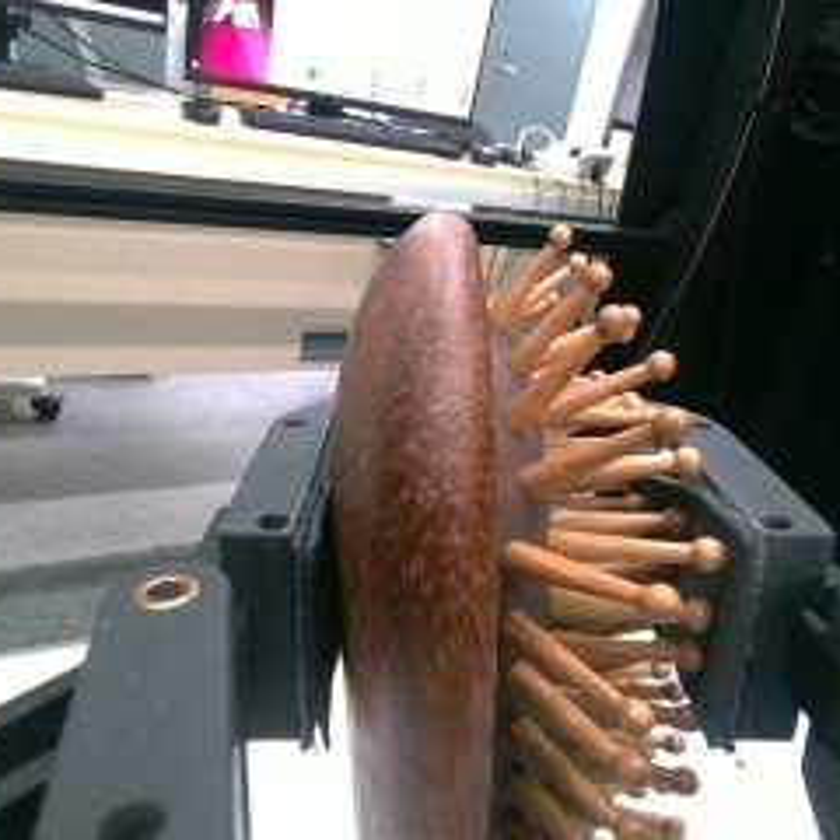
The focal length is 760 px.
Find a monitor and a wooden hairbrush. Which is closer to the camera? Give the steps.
Monitor: at (383, 57), depth ≈ 155.0 cm
Wooden hairbrush: at (523, 631), depth ≈ 8.7 cm
Comparison: 8.7 < 155.0
Closer to the camera: wooden hairbrush
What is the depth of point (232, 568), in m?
0.080
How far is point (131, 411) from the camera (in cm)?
185.1
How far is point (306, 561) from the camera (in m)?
0.081
